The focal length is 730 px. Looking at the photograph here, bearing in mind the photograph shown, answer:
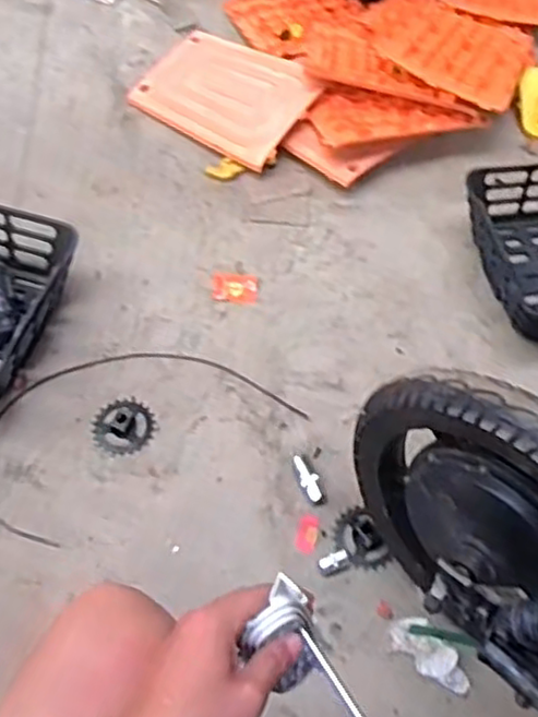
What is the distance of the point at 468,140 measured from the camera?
1.445 meters

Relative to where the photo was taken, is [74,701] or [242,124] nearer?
[74,701]

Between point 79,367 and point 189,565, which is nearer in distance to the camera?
point 189,565

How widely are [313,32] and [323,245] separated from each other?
21.50 inches

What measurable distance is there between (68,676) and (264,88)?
1.176m

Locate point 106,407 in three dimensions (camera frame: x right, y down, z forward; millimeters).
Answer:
(-234, 70, 1058)

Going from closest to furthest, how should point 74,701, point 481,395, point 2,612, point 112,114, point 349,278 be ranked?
point 74,701
point 481,395
point 2,612
point 349,278
point 112,114

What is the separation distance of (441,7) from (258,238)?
728mm

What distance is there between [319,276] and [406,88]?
1.391 feet

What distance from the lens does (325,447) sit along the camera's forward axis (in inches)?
41.81

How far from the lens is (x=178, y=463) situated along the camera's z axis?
1024 millimetres

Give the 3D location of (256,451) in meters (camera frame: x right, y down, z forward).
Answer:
(-0.017, 0.131, 1.039)

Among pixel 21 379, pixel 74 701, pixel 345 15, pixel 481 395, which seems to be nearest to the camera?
pixel 74 701

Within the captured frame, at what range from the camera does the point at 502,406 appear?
25.62 inches

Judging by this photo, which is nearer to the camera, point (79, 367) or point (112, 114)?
point (79, 367)

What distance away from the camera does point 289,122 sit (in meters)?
1.334

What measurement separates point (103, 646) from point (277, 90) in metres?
1.154

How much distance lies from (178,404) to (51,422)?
179 mm

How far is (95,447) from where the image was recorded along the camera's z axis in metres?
1.022

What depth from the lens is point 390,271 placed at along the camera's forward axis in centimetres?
124.8

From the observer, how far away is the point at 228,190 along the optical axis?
51.60 inches

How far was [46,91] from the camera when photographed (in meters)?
1.408

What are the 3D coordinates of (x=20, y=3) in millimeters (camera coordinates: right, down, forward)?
(-539, -770, 1569)
